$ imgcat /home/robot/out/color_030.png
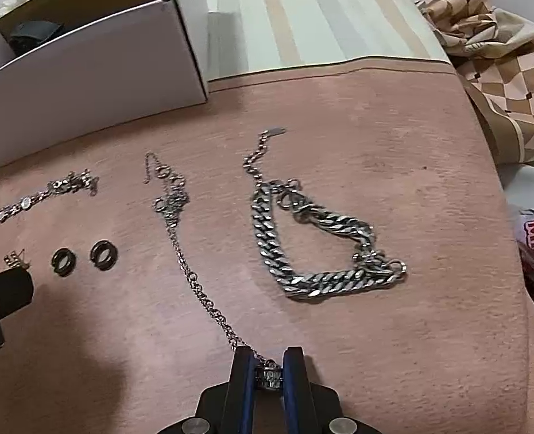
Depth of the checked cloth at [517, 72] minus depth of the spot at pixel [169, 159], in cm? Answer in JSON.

{"answer_cm": 31.0}

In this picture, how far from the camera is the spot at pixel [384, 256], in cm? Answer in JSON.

{"answer_cm": 13.7}

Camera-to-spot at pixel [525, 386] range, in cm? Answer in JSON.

{"answer_cm": 10.4}

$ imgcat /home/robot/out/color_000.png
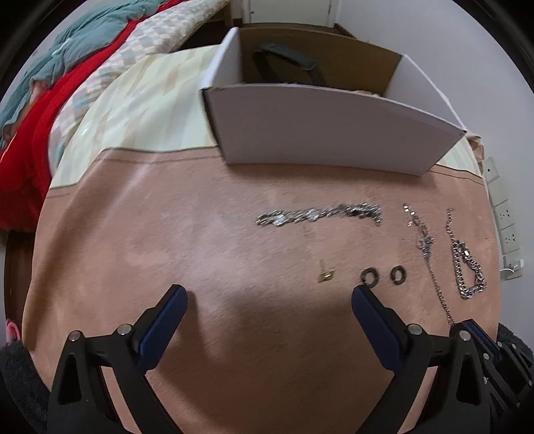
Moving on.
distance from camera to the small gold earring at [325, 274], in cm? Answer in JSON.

{"answer_cm": 12.2}

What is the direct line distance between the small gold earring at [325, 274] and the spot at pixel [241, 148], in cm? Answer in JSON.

{"answer_cm": 9.8}

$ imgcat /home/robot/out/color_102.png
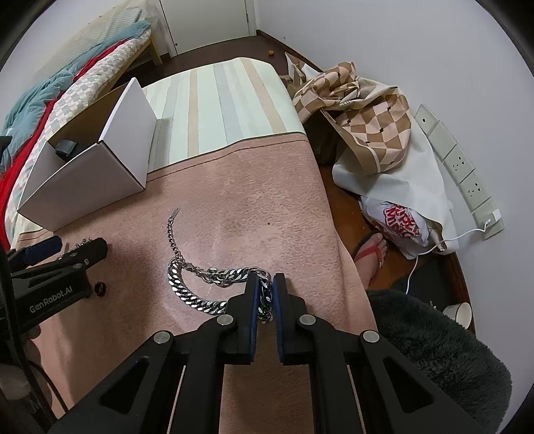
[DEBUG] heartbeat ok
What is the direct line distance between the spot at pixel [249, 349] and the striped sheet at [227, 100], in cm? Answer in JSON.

{"answer_cm": 24.1}

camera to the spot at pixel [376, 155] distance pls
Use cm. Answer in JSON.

{"answer_cm": 42.4}

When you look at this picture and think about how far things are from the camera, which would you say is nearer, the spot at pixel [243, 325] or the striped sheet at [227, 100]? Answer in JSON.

{"answer": "spot at pixel [243, 325]"}

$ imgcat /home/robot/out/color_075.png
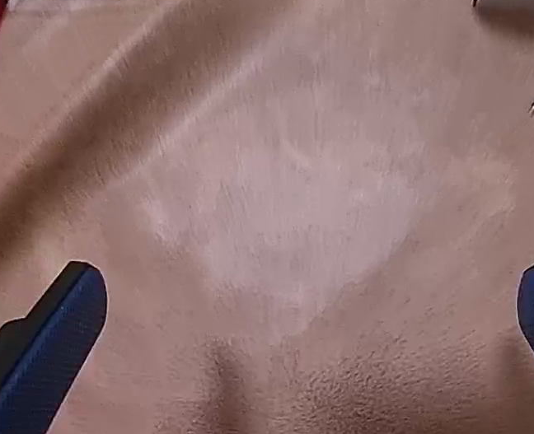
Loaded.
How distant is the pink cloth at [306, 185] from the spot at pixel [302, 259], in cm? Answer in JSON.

{"answer_cm": 2.9}

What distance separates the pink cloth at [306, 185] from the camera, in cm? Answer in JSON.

{"answer_cm": 19.4}

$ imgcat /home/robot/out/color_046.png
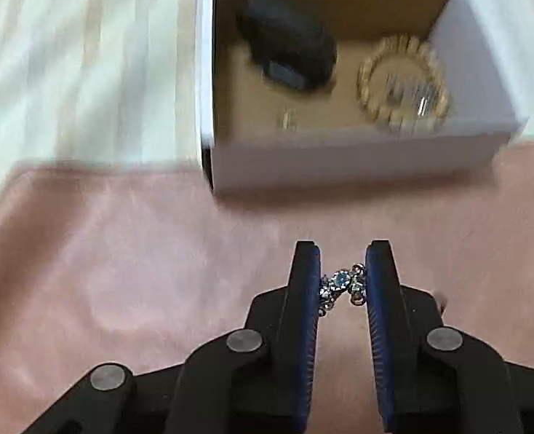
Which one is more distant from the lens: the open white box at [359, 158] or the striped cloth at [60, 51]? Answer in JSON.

{"answer": "striped cloth"}

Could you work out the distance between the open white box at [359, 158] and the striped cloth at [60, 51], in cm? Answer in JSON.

{"answer_cm": 22.0}

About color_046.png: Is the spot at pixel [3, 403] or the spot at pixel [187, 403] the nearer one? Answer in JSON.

{"answer": "spot at pixel [187, 403]"}

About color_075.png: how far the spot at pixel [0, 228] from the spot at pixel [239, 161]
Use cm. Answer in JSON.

{"answer_cm": 11.2}

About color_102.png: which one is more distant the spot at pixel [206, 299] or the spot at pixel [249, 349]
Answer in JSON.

{"answer": "spot at pixel [206, 299]"}

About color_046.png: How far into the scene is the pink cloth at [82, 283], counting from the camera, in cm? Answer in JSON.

{"answer_cm": 24.1}

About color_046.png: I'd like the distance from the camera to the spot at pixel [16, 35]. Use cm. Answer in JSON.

{"answer_cm": 28.0}

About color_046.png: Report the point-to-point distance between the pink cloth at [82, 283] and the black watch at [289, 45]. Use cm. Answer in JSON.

{"answer_cm": 18.8}

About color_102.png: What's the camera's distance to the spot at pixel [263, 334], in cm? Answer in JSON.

{"answer_cm": 11.5}

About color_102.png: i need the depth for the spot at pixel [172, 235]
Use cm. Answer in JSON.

{"answer_cm": 14.5}

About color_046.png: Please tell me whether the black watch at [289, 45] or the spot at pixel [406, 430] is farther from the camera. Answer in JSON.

{"answer": "black watch at [289, 45]"}

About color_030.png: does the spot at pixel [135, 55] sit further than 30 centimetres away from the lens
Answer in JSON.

{"answer": false}

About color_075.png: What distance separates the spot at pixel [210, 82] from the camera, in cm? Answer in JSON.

{"answer_cm": 20.6}

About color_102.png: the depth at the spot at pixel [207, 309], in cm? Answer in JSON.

{"answer_cm": 12.2}

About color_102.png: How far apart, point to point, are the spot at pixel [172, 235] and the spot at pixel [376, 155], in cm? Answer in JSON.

{"answer_cm": 47.4}

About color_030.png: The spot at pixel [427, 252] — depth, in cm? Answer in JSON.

{"answer_cm": 13.7}

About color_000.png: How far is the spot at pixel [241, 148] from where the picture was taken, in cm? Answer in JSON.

{"answer_cm": 12.9}

